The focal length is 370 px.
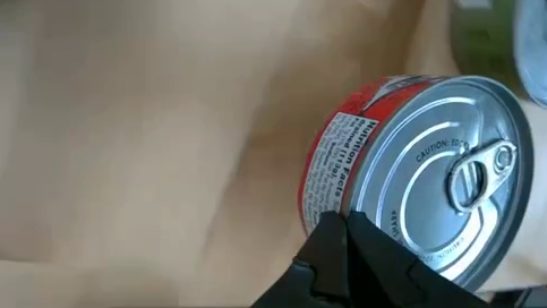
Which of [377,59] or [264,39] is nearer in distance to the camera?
[264,39]

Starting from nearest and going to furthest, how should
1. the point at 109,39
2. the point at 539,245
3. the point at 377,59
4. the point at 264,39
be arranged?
the point at 109,39
the point at 264,39
the point at 377,59
the point at 539,245

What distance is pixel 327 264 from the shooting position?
0.07 metres

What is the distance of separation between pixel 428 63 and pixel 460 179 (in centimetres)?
6.5

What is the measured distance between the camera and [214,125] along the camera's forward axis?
0.593ft

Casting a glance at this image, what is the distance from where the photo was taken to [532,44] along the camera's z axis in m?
0.13

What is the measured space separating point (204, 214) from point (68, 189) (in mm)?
62

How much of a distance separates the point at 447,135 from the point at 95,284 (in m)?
0.18

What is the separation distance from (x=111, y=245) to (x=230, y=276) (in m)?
0.07

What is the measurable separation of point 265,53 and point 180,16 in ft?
0.13

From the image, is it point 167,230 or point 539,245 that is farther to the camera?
point 539,245

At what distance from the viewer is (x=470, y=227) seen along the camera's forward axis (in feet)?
0.41

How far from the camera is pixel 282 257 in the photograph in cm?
22.1

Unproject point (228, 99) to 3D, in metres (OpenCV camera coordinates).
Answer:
(-0.021, -0.026, 0.179)

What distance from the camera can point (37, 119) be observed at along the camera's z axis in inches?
6.14

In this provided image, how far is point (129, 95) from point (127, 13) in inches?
1.31

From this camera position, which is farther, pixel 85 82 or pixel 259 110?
pixel 259 110

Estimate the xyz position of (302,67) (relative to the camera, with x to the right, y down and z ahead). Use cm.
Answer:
(1.5, -4.3, 18.7)

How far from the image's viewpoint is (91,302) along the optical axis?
189mm

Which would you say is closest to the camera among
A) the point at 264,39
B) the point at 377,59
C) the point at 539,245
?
the point at 264,39

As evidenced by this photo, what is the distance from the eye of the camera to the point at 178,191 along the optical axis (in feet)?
0.61

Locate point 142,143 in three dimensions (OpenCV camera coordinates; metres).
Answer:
(-0.059, -0.005, 0.172)

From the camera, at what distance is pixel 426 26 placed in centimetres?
16.1
